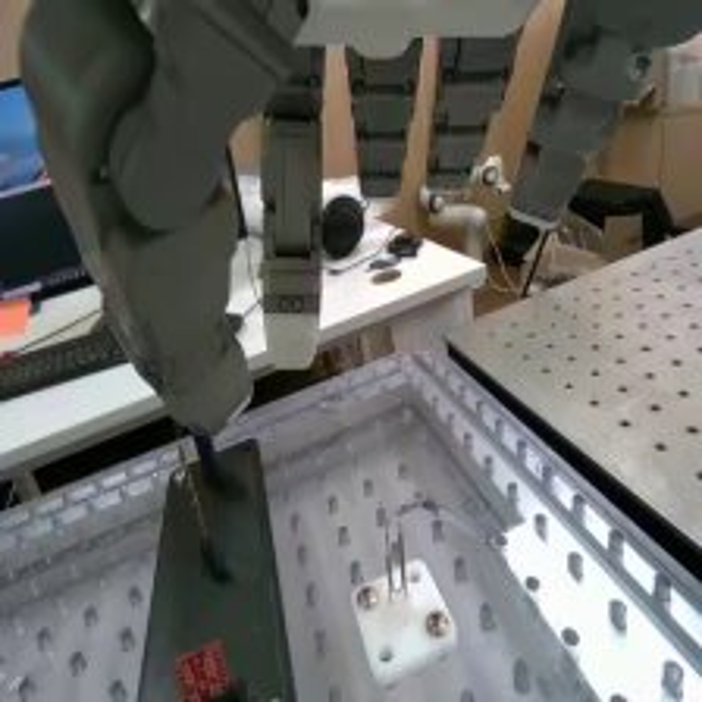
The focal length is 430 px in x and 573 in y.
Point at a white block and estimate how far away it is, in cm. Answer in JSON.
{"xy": [393, 640], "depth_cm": 18.8}
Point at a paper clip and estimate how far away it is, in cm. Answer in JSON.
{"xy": [402, 562], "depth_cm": 21.5}
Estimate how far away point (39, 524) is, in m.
0.326
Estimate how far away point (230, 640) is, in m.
0.206
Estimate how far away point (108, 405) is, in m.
0.635
